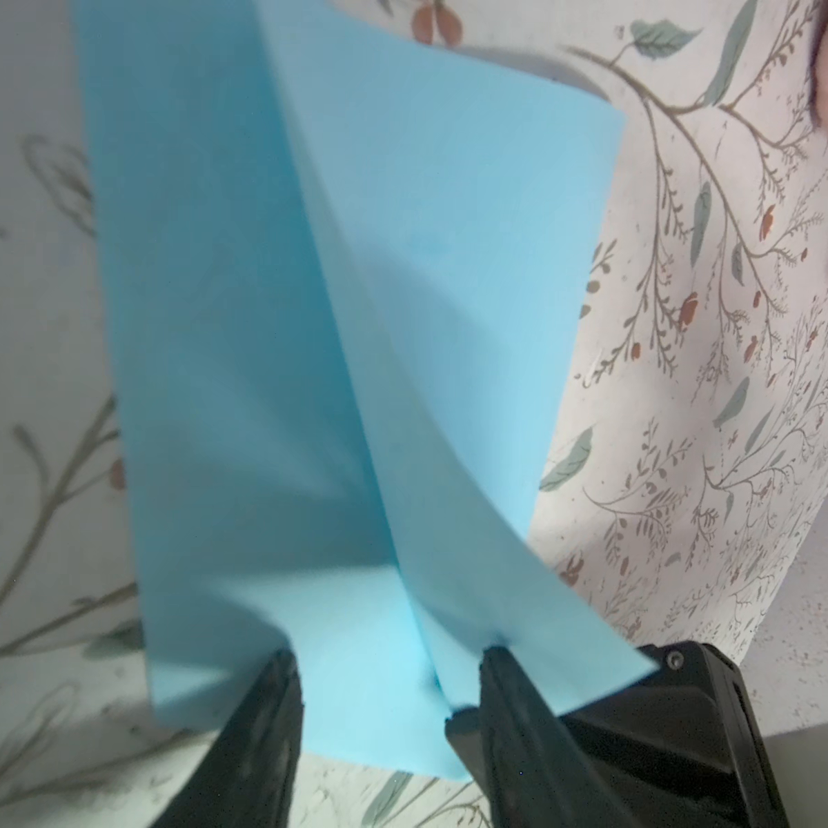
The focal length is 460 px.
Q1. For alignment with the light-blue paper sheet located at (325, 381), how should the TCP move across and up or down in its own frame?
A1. 0.4 in to the left; 2.2 in up

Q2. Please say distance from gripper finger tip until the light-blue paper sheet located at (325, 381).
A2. 2.3 in

